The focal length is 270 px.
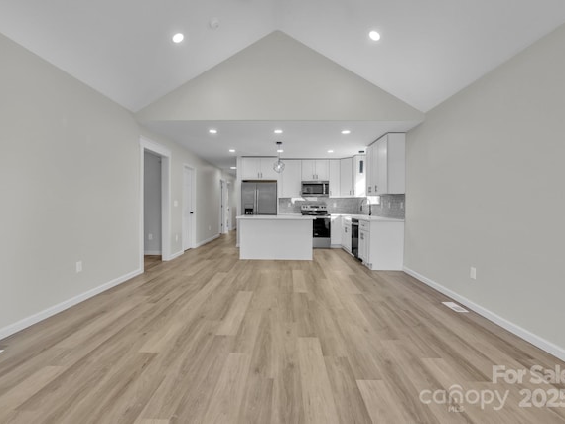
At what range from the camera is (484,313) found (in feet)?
9.34

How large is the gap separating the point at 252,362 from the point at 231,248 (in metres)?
5.18

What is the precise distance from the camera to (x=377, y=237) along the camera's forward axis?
4.79 metres

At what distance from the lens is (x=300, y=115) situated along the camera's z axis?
4.07m

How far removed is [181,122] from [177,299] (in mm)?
2637

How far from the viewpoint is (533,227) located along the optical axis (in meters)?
2.33

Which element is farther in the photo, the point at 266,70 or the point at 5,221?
the point at 266,70

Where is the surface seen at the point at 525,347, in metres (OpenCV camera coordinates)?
(1.97, 1.09, 2.25)

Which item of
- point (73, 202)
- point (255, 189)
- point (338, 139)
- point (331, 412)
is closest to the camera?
point (331, 412)

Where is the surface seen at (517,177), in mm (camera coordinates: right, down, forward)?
(2108, -311, 2490)

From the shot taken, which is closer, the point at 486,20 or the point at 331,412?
the point at 331,412

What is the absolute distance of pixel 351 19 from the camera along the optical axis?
3222 millimetres

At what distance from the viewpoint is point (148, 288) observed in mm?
3631

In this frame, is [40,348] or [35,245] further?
[35,245]

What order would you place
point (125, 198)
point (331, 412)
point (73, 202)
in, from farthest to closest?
point (125, 198), point (73, 202), point (331, 412)

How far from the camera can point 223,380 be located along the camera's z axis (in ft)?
5.68

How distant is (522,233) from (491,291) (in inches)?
27.7

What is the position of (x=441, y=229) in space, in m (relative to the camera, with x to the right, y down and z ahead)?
(2.10, 0.24, 3.66)

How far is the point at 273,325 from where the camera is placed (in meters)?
2.56

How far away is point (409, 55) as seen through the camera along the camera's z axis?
3.24 m

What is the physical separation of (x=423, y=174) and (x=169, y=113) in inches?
156

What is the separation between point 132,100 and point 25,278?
8.61ft

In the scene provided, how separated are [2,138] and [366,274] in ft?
15.3
